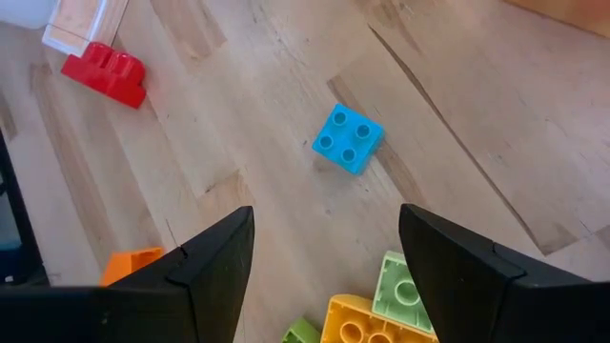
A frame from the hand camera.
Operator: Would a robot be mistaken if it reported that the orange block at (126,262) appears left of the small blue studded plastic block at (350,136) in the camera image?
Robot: no
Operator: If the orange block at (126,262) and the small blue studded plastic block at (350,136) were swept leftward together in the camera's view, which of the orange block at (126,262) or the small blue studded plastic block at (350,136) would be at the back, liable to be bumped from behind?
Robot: the small blue studded plastic block
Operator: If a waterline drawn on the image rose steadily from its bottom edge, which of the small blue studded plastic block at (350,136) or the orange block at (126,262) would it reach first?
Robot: the orange block
